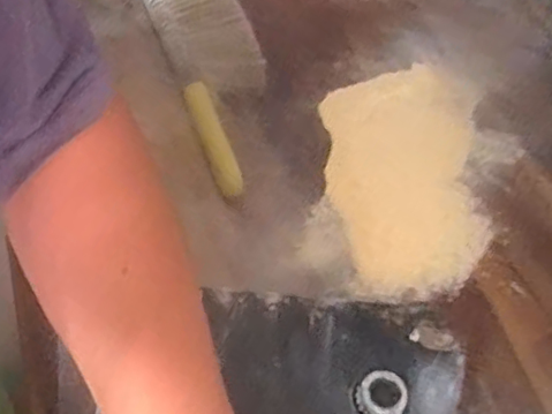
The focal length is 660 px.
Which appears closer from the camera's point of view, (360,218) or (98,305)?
(98,305)

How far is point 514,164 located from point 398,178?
108 mm

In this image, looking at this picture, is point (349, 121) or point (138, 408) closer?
point (138, 408)

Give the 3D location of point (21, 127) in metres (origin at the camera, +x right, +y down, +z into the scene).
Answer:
(-0.115, -0.036, 0.287)

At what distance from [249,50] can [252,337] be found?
1.147 ft

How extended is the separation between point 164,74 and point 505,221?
34.6 centimetres

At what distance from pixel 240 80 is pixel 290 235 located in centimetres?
17.3

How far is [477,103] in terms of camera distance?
2.117 feet

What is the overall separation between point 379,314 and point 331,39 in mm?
383

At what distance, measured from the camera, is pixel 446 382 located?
381 mm

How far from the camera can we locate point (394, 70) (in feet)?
2.168

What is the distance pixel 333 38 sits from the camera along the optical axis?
69.6cm

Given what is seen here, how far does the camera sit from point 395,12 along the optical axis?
2.348ft

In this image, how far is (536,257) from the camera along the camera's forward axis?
0.552 m

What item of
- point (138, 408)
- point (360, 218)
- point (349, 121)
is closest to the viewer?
point (138, 408)

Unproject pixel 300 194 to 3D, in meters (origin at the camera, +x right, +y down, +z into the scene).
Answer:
(0.020, -0.011, 0.573)

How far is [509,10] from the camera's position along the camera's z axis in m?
0.732

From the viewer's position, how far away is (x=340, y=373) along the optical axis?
14.52 inches

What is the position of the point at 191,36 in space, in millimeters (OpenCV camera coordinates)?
(-85, -171, 651)

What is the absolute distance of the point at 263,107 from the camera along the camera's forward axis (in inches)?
24.54

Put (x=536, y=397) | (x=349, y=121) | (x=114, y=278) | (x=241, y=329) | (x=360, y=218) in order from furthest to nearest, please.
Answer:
(x=349, y=121)
(x=360, y=218)
(x=536, y=397)
(x=241, y=329)
(x=114, y=278)

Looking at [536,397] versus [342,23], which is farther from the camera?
[342,23]

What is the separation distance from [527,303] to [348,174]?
175 mm
